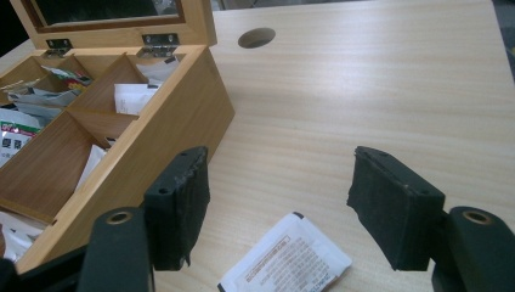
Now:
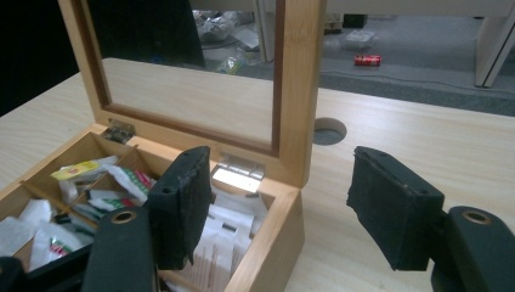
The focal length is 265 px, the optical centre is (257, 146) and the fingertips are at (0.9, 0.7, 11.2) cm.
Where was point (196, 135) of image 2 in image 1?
[120, 27]
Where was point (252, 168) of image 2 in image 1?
[169, 41]
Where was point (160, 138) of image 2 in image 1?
[93, 42]
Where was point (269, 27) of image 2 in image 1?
out of view
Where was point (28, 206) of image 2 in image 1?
out of view
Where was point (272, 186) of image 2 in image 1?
[184, 48]
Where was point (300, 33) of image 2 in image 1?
out of view
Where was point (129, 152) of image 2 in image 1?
[67, 59]
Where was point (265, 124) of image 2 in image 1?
out of view
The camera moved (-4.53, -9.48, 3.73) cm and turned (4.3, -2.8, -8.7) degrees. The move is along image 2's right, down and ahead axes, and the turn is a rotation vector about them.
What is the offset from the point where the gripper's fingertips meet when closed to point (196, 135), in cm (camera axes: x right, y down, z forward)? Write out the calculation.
In image 1: (120, 27)
Lens distortion: small
Corrected for the turn = (120, 27) rotated by (-4.3, 2.8, 8.7) degrees = (157, 35)
Disparity in y = 35 - 135 = -100 px
Pixels from centre = 35 - 146 = -111 px
Depth = (focal length * move down - pixels from centre * move ahead) / disparity = (265 * (-9.48) - (-111) * 3.73) / (-100) = (-2512.2 - (-414.03)) / (-100) = -2098.17 / (-100) = 21.0 cm
Right of the camera = (x - centre x) * depth / focal length = (196 - 257) * 21.0 / 265 = -4.8 cm
Down from the camera = (y - centre y) * depth / focal length = (135 - 146) * 21.0 / 265 = -0.9 cm
From the fingertips = (right, down, depth) - fingertips = (-4.8, -0.9, 21.0) - (0.9, 0.7, 11.2) = (-5.7, -1.6, 9.8) cm
Is that point where the fingertips would close? no
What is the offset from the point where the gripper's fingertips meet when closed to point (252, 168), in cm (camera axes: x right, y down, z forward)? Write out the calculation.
In image 1: (169, 41)
Lens distortion: small
Corrected for the turn = (169, 41) rotated by (-4.3, 2.8, 8.7) degrees = (200, 54)
Disparity in y = 54 - 168 = -114 px
Pixels from centre = 54 - 146 = -92 px
Depth = (focal length * move down - pixels from centre * move ahead) / disparity = (265 * (-9.48) - (-92) * 3.73) / (-114) = (-2512.2 - (-343.16)) / (-114) = -2169.04 / (-114) = 19.0 cm
Right of the camera = (x - centre x) * depth / focal length = (252 - 257) * 19.0 / 265 = -0.4 cm
Down from the camera = (y - centre y) * depth / focal length = (168 - 146) * 19.0 / 265 = 1.6 cm
From the fingertips = (right, down, depth) - fingertips = (-0.4, 1.6, 19.0) - (0.9, 0.7, 11.2) = (-1.3, 0.9, 7.8) cm
Is that point where the fingertips would close? no
